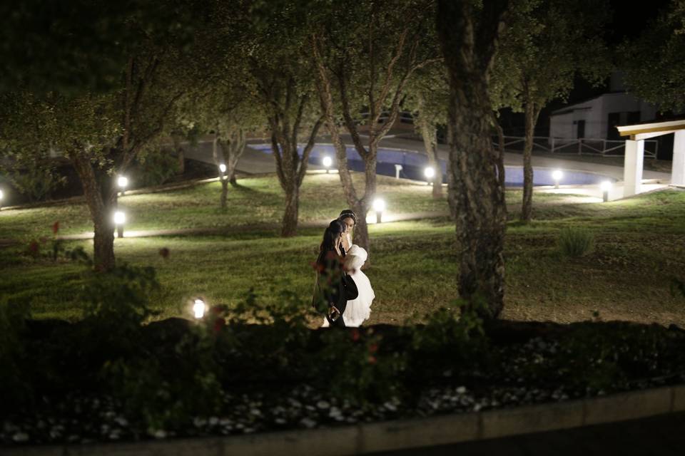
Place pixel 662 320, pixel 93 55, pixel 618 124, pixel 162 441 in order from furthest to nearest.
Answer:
pixel 618 124
pixel 662 320
pixel 93 55
pixel 162 441

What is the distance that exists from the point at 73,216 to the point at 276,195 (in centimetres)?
844

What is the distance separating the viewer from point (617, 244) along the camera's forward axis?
1580cm

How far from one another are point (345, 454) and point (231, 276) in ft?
33.1

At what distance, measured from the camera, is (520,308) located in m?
11.8

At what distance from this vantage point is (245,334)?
6633 mm

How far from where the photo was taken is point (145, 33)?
13.6m

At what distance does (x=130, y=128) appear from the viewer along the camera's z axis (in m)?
15.5

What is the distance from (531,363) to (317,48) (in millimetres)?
9492

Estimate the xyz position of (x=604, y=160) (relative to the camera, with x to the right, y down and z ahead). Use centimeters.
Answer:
(1381, -356, 4131)

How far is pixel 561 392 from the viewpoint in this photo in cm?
603

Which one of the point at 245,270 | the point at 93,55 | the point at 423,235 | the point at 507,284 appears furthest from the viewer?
the point at 423,235

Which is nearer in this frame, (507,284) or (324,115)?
(507,284)

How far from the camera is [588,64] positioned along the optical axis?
909 inches

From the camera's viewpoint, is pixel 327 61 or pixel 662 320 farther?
pixel 327 61

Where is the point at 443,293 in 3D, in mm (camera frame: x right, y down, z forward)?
(1650, 1067, 12789)

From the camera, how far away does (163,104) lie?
16562 millimetres

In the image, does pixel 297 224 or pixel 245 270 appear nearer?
pixel 245 270

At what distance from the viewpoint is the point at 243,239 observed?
22.7m

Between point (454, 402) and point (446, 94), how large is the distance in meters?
16.2

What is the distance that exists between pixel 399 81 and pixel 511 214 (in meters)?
8.48

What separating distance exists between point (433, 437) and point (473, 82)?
408 cm

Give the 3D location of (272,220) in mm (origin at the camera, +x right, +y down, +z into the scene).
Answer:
(-2352, -251, 26188)
